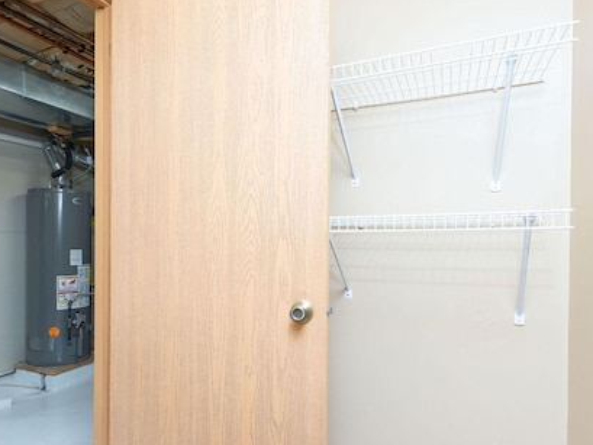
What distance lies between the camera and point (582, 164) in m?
1.48

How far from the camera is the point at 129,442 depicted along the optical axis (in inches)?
54.7

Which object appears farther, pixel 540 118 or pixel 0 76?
pixel 0 76

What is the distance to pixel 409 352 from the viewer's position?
168 cm

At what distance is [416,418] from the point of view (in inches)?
64.6

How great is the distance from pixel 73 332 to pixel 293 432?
2.77m

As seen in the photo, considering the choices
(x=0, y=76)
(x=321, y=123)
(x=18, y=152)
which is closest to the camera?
(x=321, y=123)

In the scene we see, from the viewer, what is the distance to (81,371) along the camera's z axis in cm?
333

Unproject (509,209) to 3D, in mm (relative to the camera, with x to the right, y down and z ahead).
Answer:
(710, -36, 1602)

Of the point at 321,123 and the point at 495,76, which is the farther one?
the point at 495,76

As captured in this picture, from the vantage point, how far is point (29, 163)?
142 inches

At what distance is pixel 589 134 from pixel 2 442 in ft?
9.91

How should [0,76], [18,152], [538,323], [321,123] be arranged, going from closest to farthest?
[321,123] → [538,323] → [0,76] → [18,152]

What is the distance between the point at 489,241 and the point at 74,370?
318 cm

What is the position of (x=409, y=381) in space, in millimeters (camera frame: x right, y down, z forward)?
(416, 604, 1666)

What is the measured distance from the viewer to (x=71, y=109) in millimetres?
2910

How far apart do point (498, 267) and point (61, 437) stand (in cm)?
244

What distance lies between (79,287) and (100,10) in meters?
2.52

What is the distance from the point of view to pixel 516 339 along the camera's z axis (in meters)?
1.57

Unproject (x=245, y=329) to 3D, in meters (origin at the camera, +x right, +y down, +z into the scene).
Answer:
(-0.16, 0.33, 1.30)

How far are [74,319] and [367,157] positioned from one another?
2796mm

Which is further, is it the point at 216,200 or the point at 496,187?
the point at 496,187

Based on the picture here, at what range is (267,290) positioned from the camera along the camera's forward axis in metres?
1.30
